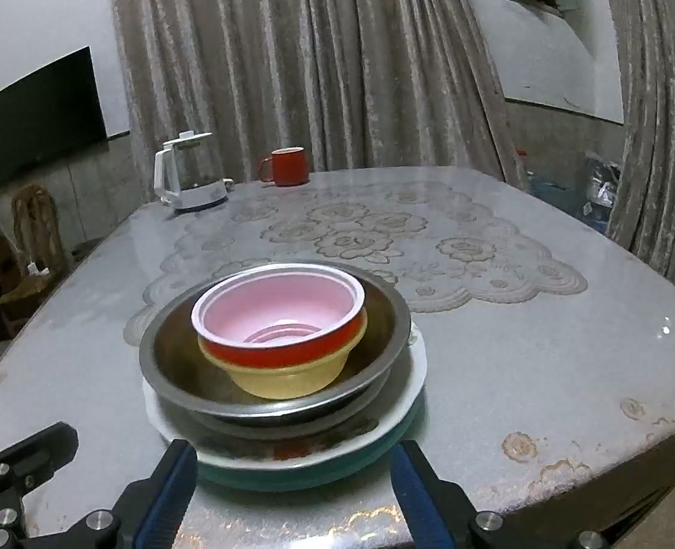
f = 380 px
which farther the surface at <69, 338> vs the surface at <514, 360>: The surface at <69, 338>.
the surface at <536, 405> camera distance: 24.4 cm.
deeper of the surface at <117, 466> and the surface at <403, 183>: The surface at <403, 183>.
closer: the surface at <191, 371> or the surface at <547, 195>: The surface at <191, 371>.
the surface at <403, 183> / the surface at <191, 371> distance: 73.7 cm.
